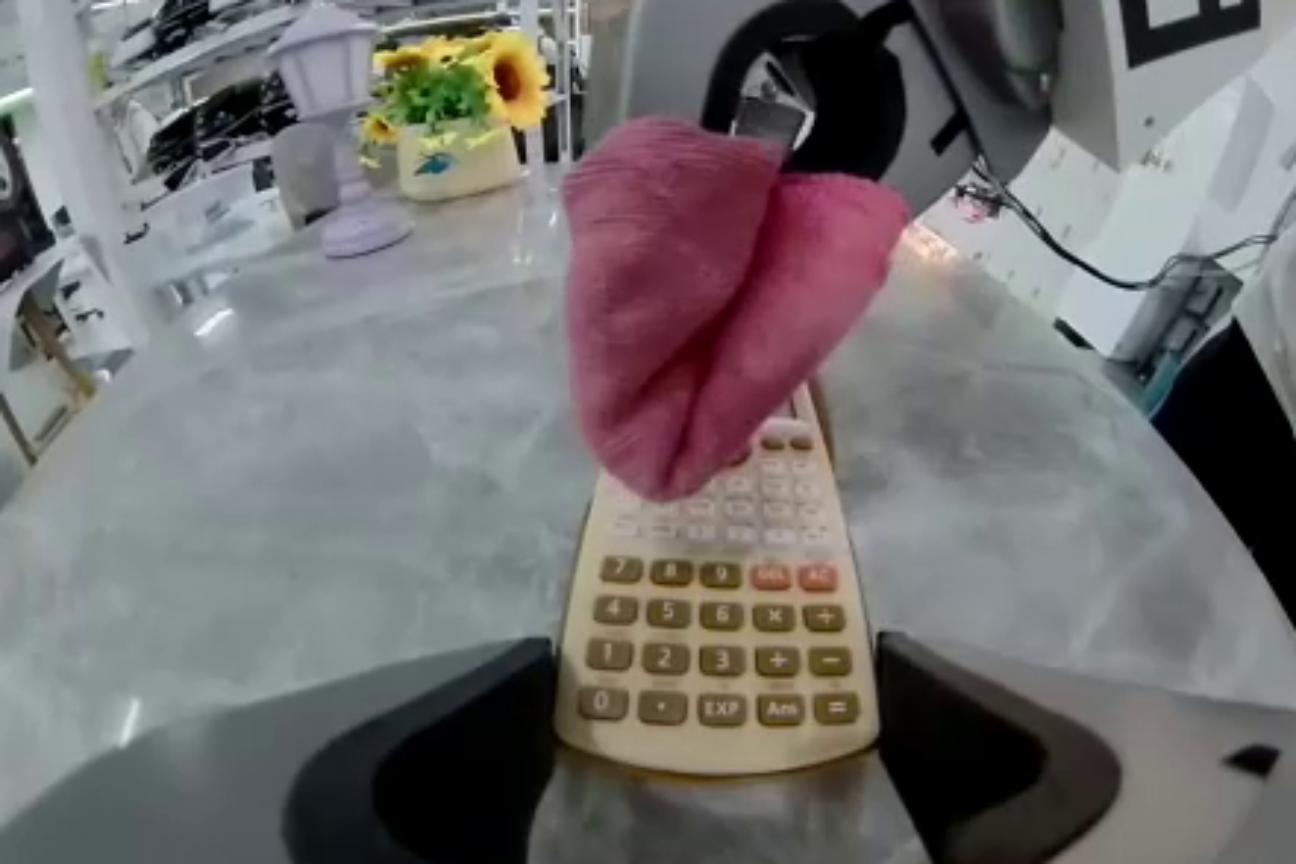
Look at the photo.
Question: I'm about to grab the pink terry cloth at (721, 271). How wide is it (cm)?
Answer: Something like 6.0 cm.

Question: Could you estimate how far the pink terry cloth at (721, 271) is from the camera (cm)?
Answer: Depth: 9.6 cm.

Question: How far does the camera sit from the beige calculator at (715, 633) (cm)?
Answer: The beige calculator at (715, 633) sits about 9.8 cm away.

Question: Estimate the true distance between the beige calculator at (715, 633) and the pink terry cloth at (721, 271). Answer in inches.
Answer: My estimate is 3.3 in.

